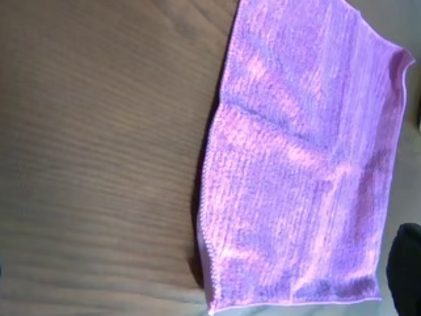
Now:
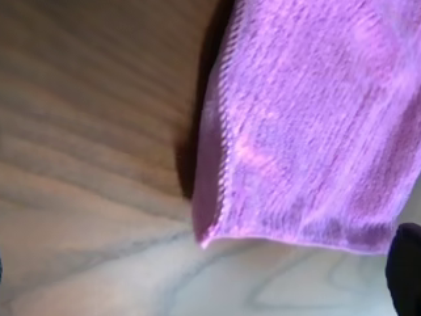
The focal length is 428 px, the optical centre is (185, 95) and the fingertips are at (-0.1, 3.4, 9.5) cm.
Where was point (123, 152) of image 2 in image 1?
[159, 270]
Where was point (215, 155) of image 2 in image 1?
[210, 260]
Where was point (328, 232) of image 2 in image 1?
[319, 292]
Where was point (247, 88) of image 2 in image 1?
[222, 216]
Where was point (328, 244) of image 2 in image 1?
[320, 301]
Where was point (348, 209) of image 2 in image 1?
[333, 270]
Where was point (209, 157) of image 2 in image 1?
[208, 262]
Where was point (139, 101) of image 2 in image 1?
[162, 242]
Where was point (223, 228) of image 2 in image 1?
[227, 303]
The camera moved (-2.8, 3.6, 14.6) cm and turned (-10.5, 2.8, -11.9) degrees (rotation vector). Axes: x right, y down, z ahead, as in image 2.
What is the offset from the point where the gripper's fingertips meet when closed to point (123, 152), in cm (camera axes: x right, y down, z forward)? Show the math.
Same point in image 1: (159, 270)
Lens distortion: small
With the camera's turn undone = (159, 270) rotated by (10.5, -2.8, 11.9) degrees = (114, 175)
Shift in y = 175 - 152 = 23 px
Pixels from centre = 175 - 95 = 80 px
Depth = (focal length × move down - pixels from centre × move ahead) / shift = (428 × 3.6 - 80 × 14.6) / 23 = (1540.8 - 1168) / 23 = 372.8 / 23 = 16.2 cm
Right of the camera = (x - centre x) × depth / focal length = (123 - 185) × 16.2 / 428 = -2.3 cm
Down from the camera = (y - centre y) × depth / focal length = (152 - 95) × 16.2 / 428 = 2.2 cm
Offset = (right, down, depth) - fingertips = (-2.3, 2.2, 16.2) - (-0.1, 3.4, 9.5) = (-2.2, -1.2, 6.7) cm
Between the fingers? no
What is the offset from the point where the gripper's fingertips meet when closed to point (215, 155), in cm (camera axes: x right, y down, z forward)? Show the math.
Same point in image 1: (210, 260)
Lens distortion: small
With the camera's turn undone = (210, 260) rotated by (10.5, -2.8, 11.9) degrees = (163, 175)
Shift in x = 163 - 215 = -52 px
Pixels from centre = 163 - 185 = -22 px
Depth = (focal length × move right - pixels from centre × move ahead) / shift = (428 × (-2.8) - (-22) × 14.6) / (-52) = (-1198.4 - (-321.2)) / (-52) = -877.2 / (-52) = 16.9 cm
Right of the camera = (x - centre x) × depth / focal length = (215 - 185) × 16.9 / 428 = 1.2 cm
Down from the camera = (y - centre y) × depth / focal length = (155 - 95) × 16.9 / 428 = 2.4 cm
Offset = (right, down, depth) - fingertips = (1.2, 2.4, 16.9) - (-0.1, 3.4, 9.5) = (1.3, -1.0, 7.4) cm
Between the fingers? no
